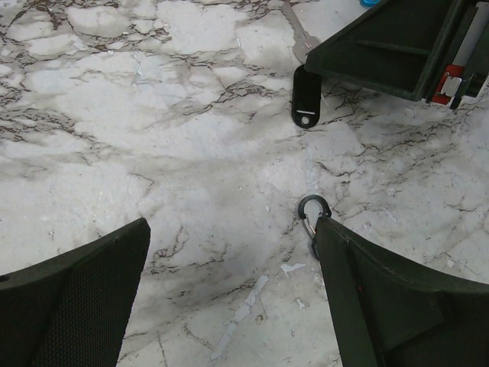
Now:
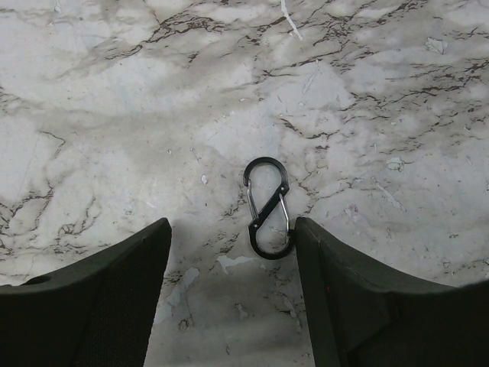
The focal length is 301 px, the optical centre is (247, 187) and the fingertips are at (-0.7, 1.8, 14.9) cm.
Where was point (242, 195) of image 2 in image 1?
[295, 219]
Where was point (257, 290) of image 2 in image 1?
[310, 286]
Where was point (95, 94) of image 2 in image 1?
[177, 143]
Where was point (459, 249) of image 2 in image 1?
[432, 246]
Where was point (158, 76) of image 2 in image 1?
[227, 130]
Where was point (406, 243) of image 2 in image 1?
[401, 245]
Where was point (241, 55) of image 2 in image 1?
[287, 115]
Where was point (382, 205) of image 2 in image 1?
[385, 220]
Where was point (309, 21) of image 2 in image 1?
[331, 92]
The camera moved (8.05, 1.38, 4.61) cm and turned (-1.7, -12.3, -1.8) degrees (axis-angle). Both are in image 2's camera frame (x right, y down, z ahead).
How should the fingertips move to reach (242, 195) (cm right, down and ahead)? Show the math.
Match in image 1: (295, 219)
Lens distortion: small
Without the rotation = (295, 219) rotated by (1.7, 12.3, 1.8) degrees = (363, 214)
Parallax in x = 363 - 242 = 121 px
Pixels from centre = 363 - 247 = 116 px
Depth = (focal length * move right - pixels from centre * move ahead) / parallax = (301 * 8.05 - 116 * 4.61) / 121 = (2423.05 - 534.76) / 121 = 1888.29 / 121 = 15.6 cm
Right of the camera = (x - centre x) * depth / focal length = (242 - 247) * 15.6 / 301 = -0.3 cm
Down from the camera = (y - centre y) * depth / focal length = (195 - 187) * 15.6 / 301 = 0.4 cm
From the fingertips = (right, down, depth) - fingertips = (-0.3, 0.4, 15.6) - (-0.7, 1.8, 14.9) = (0.4, -1.4, 0.7) cm
Would closing now pinch that exact spot? maybe
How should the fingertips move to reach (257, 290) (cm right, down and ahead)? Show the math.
Match in image 1: (310, 286)
Lens distortion: small
Without the rotation = (310, 286) rotated by (1.7, 12.3, 1.8) degrees = (377, 286)
Parallax in x = 377 - 257 = 120 px
Pixels from centre = 377 - 247 = 130 px
Depth = (focal length * move right - pixels from centre * move ahead) / parallax = (301 * 8.05 - 130 * 4.61) / 120 = (2423.05 - 599.3) / 120 = 1823.75 / 120 = 15.2 cm
Right of the camera = (x - centre x) * depth / focal length = (257 - 247) * 15.2 / 301 = 0.5 cm
Down from the camera = (y - centre y) * depth / focal length = (290 - 187) * 15.2 / 301 = 5.2 cm
From the fingertips = (right, down, depth) - fingertips = (0.5, 5.2, 15.2) - (-0.7, 1.8, 14.9) = (1.2, 3.4, 0.3) cm
Would closing now pinch that exact spot? no
